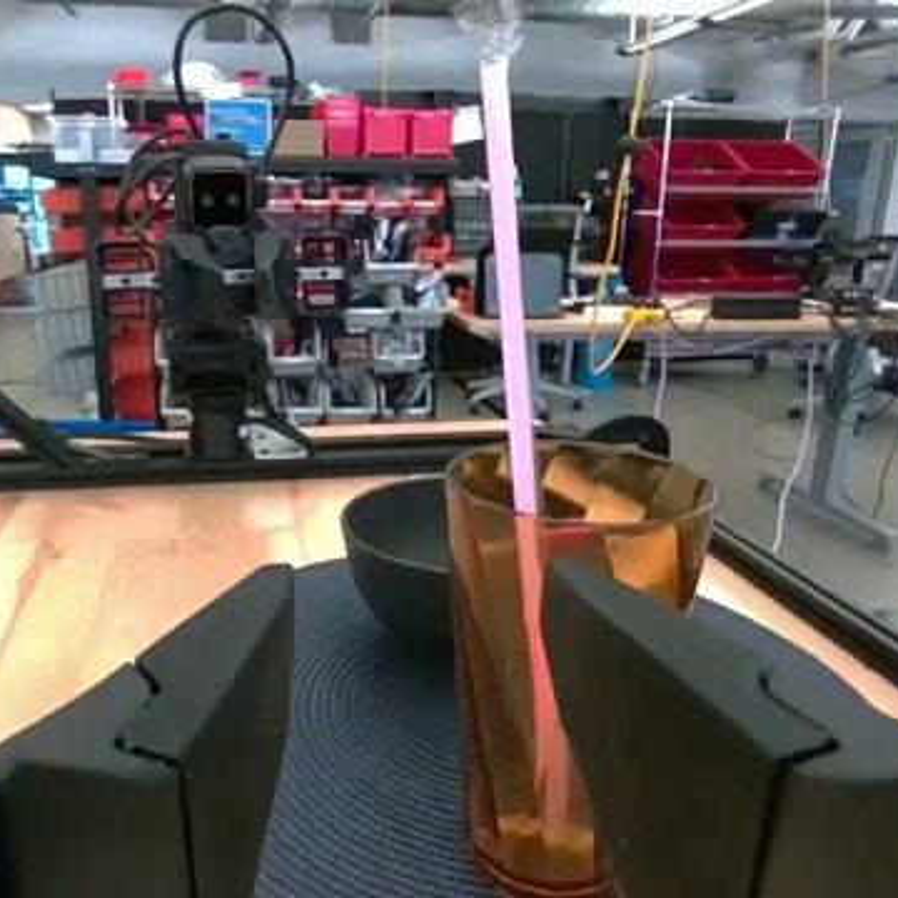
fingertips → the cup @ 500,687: 0.184 m
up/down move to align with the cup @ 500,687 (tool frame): down 0.117 m
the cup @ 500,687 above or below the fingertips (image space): below
